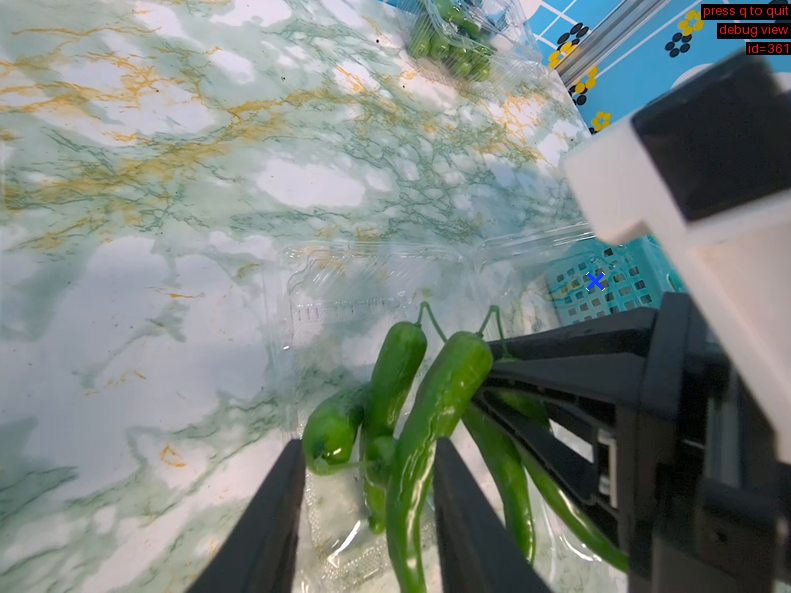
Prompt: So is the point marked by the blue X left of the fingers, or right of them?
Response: right

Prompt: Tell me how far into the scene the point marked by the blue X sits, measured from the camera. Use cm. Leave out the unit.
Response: 31.2

